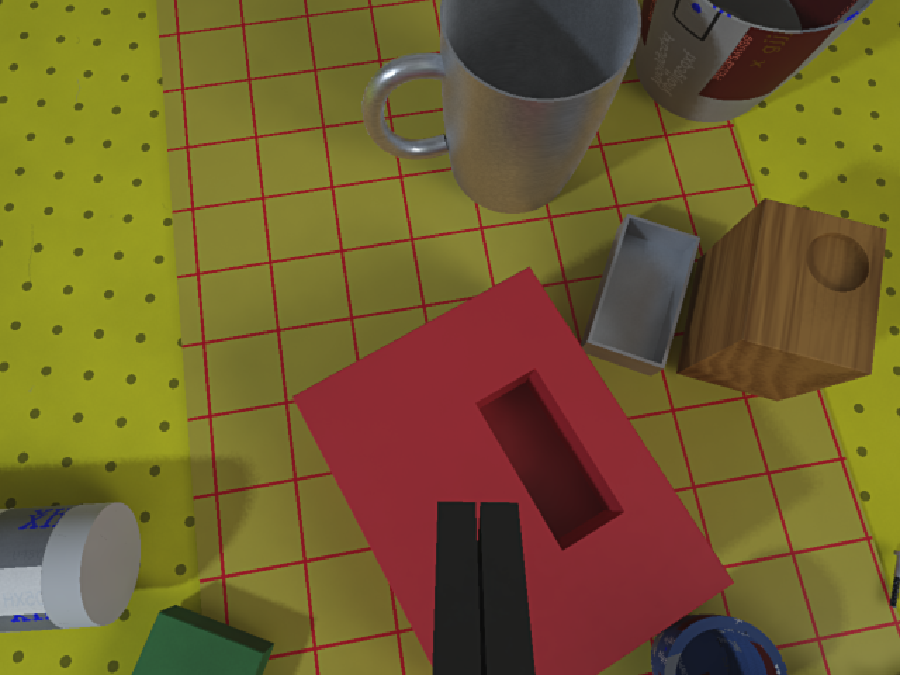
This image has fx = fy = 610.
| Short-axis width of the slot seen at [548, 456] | 2.9 centimetres |
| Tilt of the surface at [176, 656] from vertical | 90 deg |
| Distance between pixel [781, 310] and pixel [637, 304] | 8.0 centimetres |
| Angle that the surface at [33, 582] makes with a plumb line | 80 deg |
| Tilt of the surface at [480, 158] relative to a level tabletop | 87 deg |
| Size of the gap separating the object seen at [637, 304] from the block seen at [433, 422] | 1.5 centimetres |
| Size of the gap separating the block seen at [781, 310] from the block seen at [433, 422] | 5.2 centimetres |
